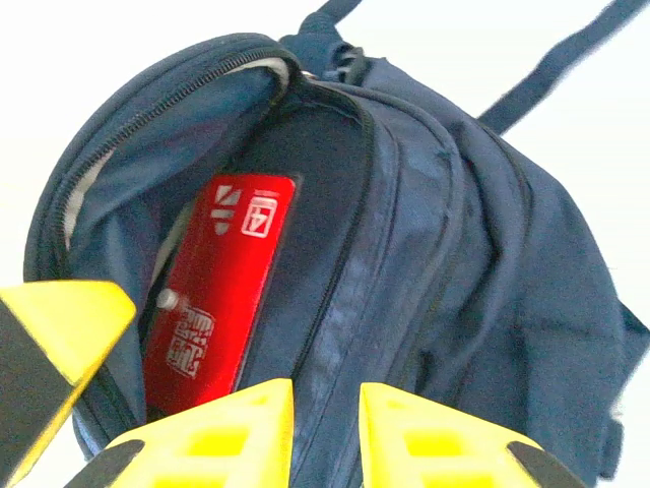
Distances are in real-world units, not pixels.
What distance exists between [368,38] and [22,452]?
390 millimetres

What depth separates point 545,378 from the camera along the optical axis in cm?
18.4

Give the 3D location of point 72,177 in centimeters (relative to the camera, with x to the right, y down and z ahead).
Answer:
(-8.3, -2.3, 13.1)

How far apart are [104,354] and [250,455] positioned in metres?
0.083

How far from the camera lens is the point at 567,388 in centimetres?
18.0

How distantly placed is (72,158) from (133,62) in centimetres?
45.4

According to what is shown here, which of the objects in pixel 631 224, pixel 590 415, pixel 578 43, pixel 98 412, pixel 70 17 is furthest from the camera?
pixel 70 17

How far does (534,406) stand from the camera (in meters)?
0.181

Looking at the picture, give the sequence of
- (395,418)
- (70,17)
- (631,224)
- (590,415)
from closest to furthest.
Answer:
(395,418) → (590,415) → (631,224) → (70,17)

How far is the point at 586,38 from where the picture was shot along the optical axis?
263mm

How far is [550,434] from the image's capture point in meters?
0.175

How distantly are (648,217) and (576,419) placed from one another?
12.0 centimetres

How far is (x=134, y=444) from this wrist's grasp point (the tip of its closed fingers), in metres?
0.044

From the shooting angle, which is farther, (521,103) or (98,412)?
(521,103)

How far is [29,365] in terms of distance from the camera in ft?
0.353

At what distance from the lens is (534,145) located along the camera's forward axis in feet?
0.854

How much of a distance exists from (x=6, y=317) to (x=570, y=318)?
0.220 m

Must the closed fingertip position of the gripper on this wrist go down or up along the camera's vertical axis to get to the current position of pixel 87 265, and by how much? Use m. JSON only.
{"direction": "up", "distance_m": 0.029}

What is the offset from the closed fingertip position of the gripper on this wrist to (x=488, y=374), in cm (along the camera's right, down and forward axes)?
(7.9, 2.6, 10.2)

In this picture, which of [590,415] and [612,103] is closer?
[590,415]

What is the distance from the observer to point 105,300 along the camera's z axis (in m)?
0.133

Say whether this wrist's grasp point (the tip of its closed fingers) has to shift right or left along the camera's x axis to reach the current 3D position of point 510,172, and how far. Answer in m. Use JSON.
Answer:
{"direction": "right", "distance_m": 0.091}

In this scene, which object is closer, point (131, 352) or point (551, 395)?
point (131, 352)

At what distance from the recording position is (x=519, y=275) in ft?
0.640

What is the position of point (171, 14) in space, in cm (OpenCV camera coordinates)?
(-17.6, -26.6, 45.3)

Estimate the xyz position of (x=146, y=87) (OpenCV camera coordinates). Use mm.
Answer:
(-60, -54, 135)

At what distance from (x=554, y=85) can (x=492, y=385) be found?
203mm
